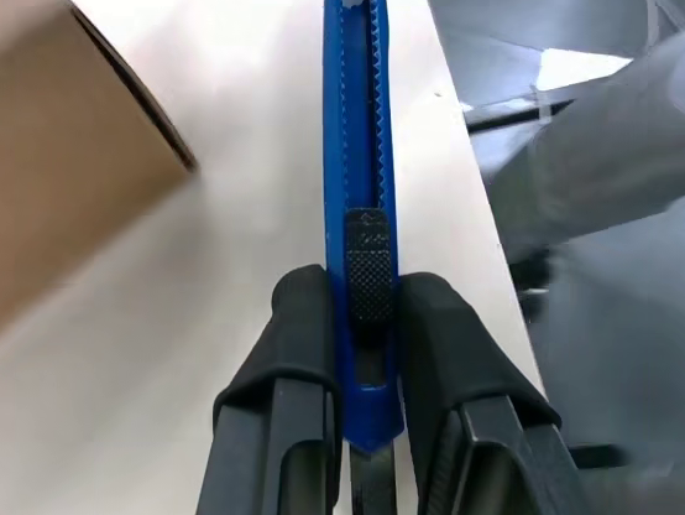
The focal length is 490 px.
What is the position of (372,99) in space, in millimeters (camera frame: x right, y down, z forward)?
(7, -35, 110)

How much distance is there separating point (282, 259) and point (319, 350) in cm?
7.2

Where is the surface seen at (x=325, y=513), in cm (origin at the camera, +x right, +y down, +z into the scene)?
(-0.2, 3.4, 6.4)

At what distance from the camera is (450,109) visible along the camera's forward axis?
0.514 ft

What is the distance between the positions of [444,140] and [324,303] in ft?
0.30

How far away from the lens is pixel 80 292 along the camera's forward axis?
0.15m

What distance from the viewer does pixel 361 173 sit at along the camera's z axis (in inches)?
4.08

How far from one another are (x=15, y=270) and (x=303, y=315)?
0.10m

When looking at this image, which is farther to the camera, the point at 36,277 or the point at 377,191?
the point at 36,277

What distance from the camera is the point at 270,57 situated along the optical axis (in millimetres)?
171

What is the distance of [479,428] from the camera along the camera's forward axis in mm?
59

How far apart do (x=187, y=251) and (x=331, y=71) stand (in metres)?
0.07

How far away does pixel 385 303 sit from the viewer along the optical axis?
0.293 ft

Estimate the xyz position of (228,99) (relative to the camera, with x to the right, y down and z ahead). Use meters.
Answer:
(-0.039, -0.054, 0.167)

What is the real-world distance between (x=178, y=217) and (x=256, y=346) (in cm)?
9.1

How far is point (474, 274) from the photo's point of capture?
132 millimetres

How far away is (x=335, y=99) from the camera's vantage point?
0.351 ft

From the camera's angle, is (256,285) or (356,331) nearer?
(356,331)

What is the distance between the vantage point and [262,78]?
0.550ft

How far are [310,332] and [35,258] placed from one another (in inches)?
4.07

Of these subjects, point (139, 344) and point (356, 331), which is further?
point (139, 344)
